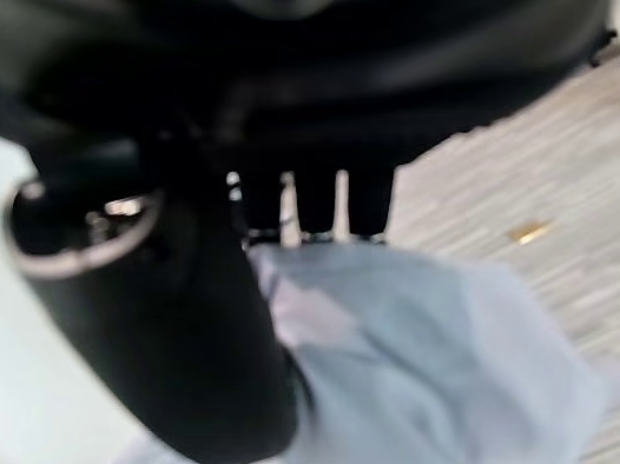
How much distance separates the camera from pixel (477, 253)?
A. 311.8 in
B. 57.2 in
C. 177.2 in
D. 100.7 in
B
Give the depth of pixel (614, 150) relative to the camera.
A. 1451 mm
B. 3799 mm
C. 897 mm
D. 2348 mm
A
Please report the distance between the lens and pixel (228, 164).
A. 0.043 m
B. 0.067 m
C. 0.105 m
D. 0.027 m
B
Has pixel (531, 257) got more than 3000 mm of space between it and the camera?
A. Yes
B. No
B
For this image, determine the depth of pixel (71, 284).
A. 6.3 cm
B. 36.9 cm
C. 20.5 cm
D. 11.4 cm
A
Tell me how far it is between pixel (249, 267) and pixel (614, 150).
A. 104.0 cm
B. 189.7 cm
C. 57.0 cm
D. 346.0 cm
B
